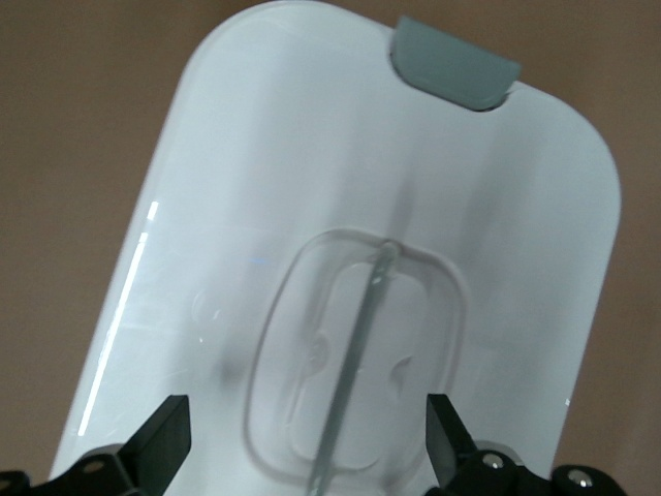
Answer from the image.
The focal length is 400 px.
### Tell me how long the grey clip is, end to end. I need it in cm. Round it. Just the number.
7

